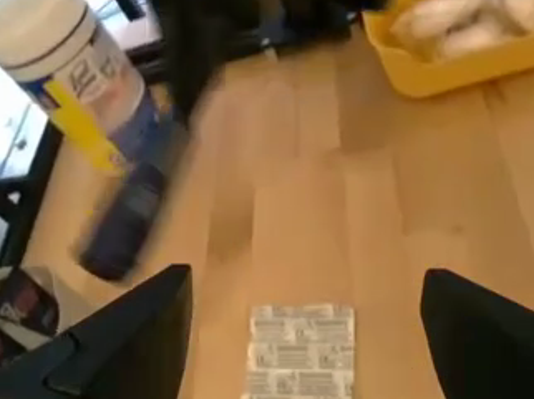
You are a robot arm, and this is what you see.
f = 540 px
Q1. Give the along-axis distance from the fingertip plane to the silvery blister packet @ (300, 360).
A1. Approximately 0.261 m

Q2. From the gripper's perspective, how far above or below its aim is the silvery blister packet @ (300, 360)?
A2. 0.214 m down

